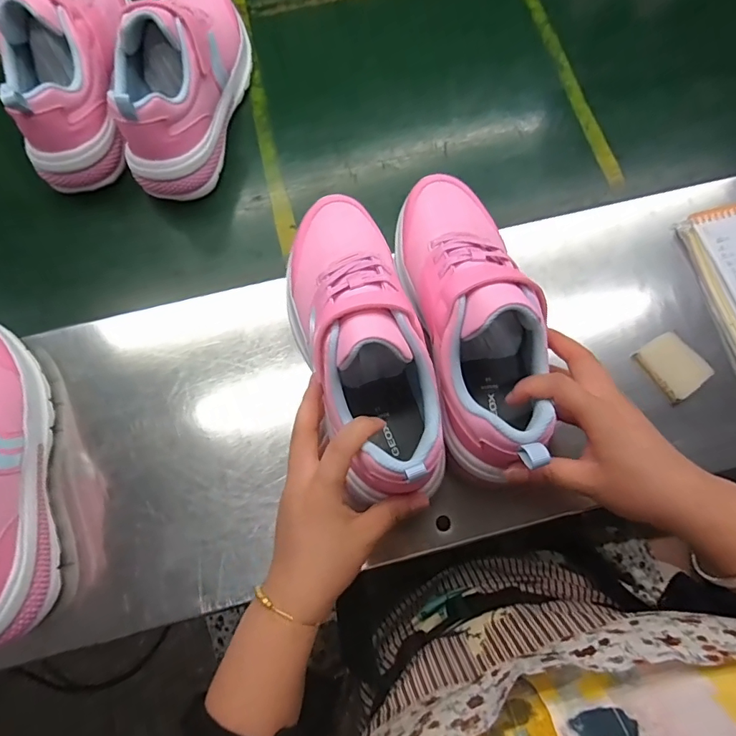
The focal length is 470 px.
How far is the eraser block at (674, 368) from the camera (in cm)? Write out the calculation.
Edges: (652, 339), (696, 390)
Actual size ~ 6.0 cm
Size in the image = sqrt((696 - 652)**2 + (390 - 339)**2) = 67 px
Depth = focal length * actual size / size in the image = 470 * 6.0 / 67 = 42.1 cm
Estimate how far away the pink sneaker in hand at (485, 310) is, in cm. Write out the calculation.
Edges: (447, 174), (529, 469)
Actual size ~ 23.4 cm
Size in the image = sqrt((529 - 447)**2 + (469 - 174)**2) = 306 px
Depth = focal length * actual size / size in the image = 470 * 23.4 / 306 = 35.9 cm
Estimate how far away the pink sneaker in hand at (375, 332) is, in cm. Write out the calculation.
Edges: (324, 195), (426, 495)
Actual size ~ 23.7 cm
Size in the image = sqrt((426 - 324)**2 + (495 - 195)**2) = 317 px
Depth = focal length * actual size / size in the image = 470 * 23.7 / 317 = 35.1 cm
